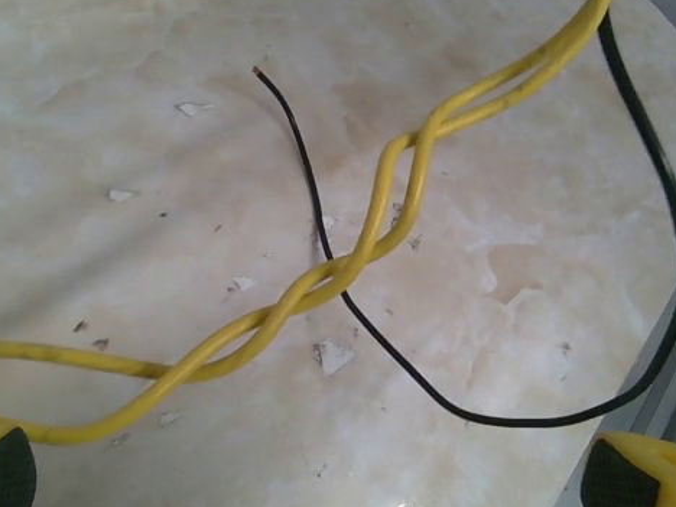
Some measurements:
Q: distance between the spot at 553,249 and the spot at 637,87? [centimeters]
Approximately 19.5 centimetres

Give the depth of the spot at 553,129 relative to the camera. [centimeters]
Approximately 34.2 centimetres

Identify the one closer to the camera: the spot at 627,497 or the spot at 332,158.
The spot at 627,497

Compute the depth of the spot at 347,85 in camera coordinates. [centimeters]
Approximately 27.8 centimetres

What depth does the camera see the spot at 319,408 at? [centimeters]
Approximately 20.1 centimetres

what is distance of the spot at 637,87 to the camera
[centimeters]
Approximately 41.3 centimetres

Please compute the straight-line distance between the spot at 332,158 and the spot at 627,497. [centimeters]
Approximately 19.0 centimetres

